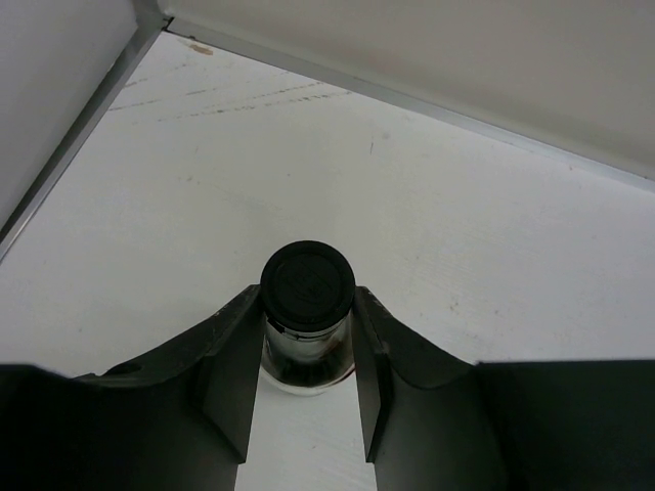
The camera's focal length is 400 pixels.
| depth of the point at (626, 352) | 382 millimetres. |
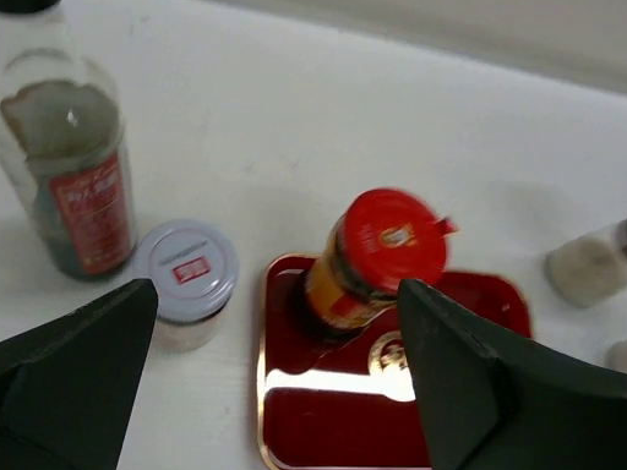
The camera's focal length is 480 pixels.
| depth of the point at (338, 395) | 362 millimetres. |
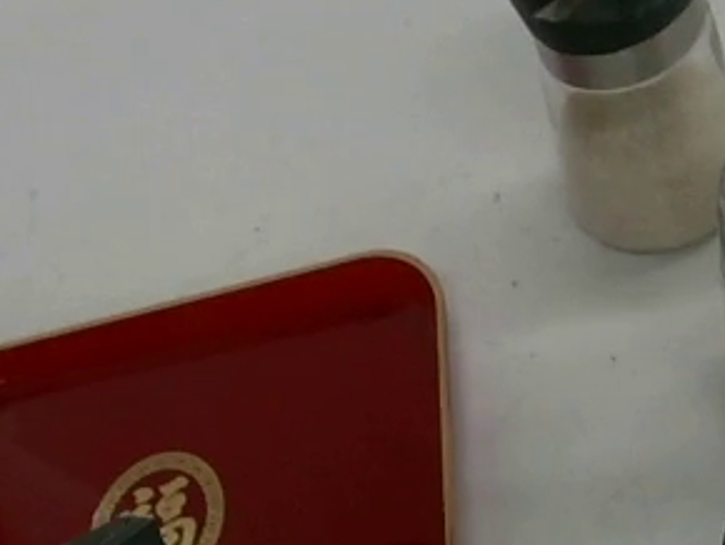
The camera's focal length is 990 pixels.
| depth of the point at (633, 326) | 323 millimetres. |
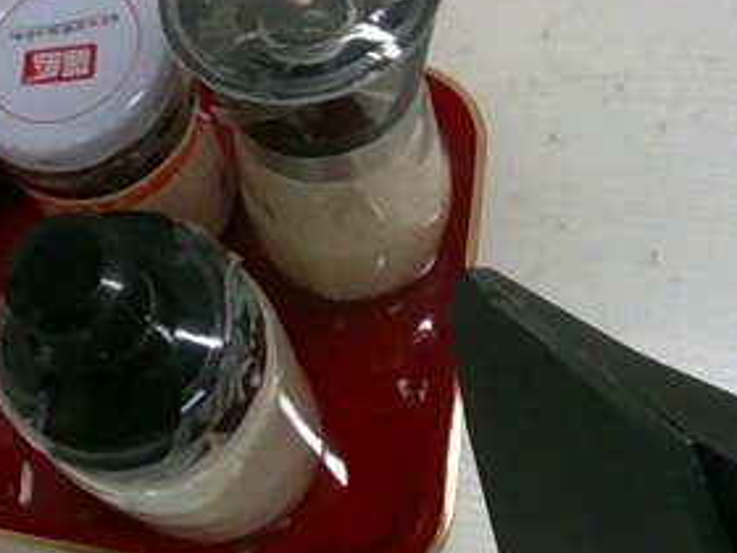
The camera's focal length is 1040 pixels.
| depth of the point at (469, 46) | 365 millimetres. |
